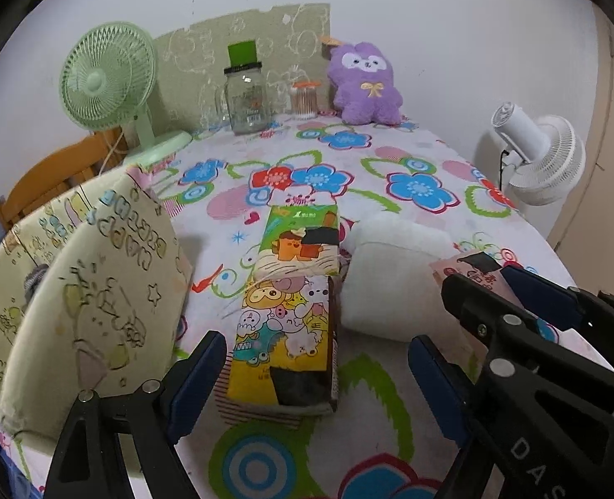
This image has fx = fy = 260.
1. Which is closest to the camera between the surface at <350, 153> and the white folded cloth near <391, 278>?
the white folded cloth near <391, 278>
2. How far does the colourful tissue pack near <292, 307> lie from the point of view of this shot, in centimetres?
13.0 centimetres
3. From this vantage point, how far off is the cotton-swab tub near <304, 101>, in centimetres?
46.3 centimetres
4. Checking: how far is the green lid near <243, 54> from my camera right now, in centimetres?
34.9 centimetres
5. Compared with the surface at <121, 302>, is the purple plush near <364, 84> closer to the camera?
no
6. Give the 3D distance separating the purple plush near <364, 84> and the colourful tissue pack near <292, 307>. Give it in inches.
17.7 inches
